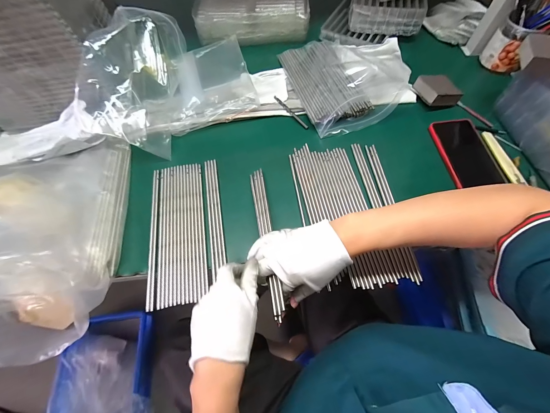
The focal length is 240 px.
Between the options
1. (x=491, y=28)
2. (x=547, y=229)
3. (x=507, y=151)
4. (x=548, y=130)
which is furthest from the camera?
(x=491, y=28)

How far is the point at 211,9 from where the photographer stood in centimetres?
59.7

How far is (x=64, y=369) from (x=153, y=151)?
950 millimetres

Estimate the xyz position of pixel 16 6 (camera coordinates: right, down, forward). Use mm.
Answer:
(-376, -291, 355)

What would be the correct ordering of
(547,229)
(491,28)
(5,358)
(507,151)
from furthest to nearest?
(491,28) → (507,151) → (5,358) → (547,229)

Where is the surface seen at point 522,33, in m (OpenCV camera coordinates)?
(0.462, -0.322, 0.454)

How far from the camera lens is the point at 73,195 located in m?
0.409

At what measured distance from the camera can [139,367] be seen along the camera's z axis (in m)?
0.879

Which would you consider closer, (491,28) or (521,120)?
(521,120)

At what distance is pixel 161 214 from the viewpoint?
0.427 m

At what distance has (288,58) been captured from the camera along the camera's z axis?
22.67 inches

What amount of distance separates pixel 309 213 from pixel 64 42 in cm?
49.1

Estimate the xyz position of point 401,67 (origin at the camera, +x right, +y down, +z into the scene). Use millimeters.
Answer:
(288, -317, 554)

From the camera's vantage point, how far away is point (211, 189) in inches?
17.56

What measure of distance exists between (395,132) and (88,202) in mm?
633

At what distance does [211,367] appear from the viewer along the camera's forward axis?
23.5 centimetres

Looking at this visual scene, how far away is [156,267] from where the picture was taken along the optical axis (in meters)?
0.383

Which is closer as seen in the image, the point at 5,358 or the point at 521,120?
the point at 5,358

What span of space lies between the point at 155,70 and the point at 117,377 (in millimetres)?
979

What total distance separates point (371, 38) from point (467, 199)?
0.504 m

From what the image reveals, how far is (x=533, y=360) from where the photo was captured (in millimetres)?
164

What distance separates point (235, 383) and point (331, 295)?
12.00 inches

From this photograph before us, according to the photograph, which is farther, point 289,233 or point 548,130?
point 548,130
